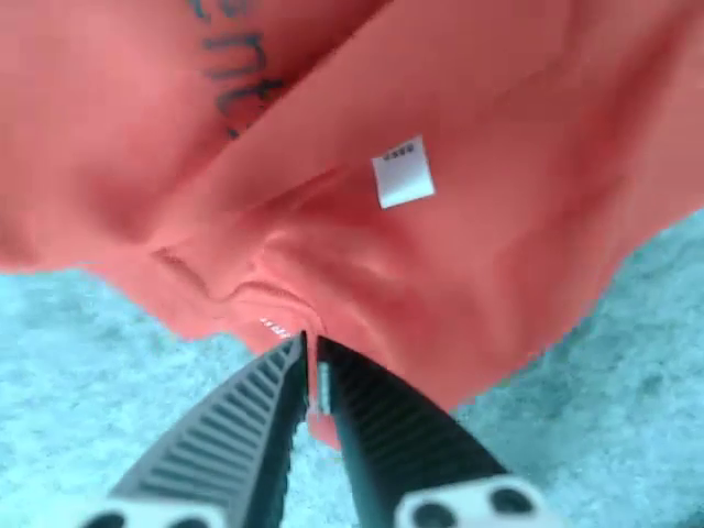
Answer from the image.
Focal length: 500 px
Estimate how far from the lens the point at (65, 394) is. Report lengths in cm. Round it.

About 18 centimetres.

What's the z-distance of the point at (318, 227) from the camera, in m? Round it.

About 0.14 metres.

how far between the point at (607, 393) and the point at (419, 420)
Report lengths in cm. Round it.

About 14 centimetres.

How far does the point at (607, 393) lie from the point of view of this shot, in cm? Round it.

About 20 centimetres.

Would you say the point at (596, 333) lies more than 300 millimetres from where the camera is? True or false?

False.

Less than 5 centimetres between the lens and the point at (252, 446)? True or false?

False.

